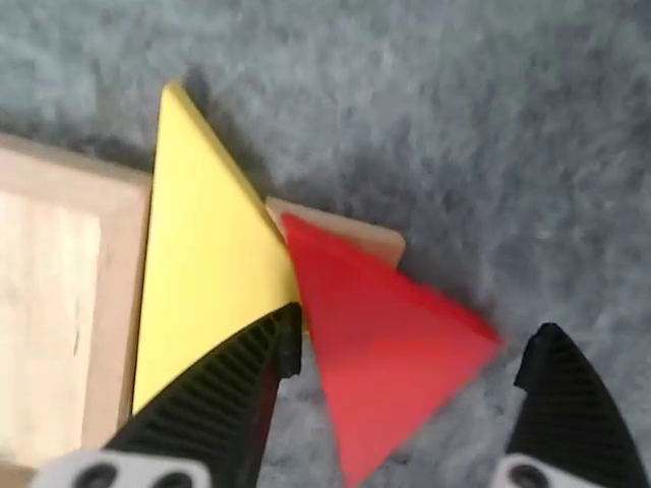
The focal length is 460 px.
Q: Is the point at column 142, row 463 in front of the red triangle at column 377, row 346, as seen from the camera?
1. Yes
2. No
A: 1
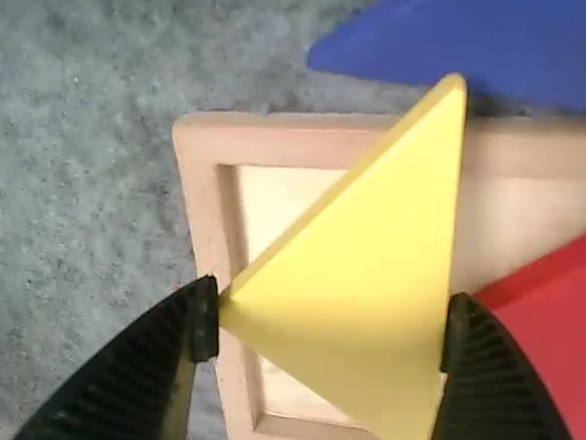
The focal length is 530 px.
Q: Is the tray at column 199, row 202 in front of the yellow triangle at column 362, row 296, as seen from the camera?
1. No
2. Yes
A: 1
